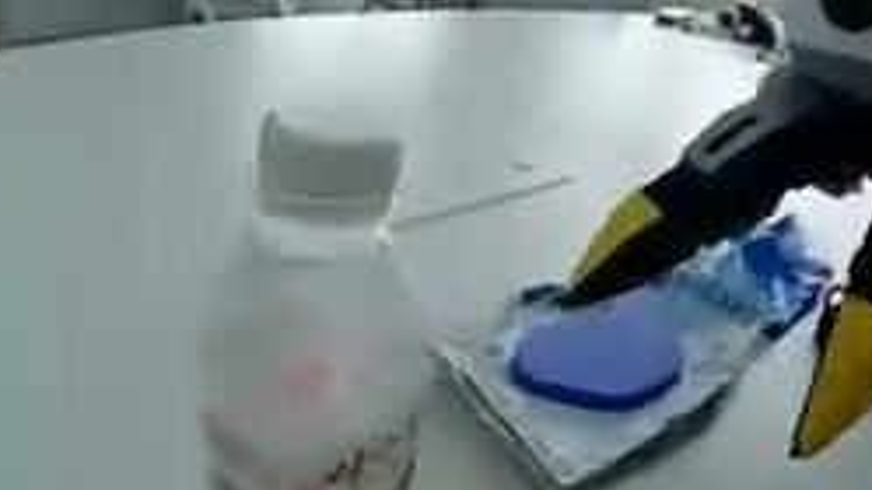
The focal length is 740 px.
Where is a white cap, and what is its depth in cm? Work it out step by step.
Location: (316, 176)
Edges: (261, 161), (395, 189)
Apparent size = sqrt((395 - 261)^2 + (189 - 161)^2) = 137 px
Real size ≈ 2.9 cm
Depth = focal length * real size / apparent size = 740 * 2.9 / 137 = 15.7 cm
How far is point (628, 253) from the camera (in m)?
0.262
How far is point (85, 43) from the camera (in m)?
0.782
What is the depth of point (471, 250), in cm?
49.3
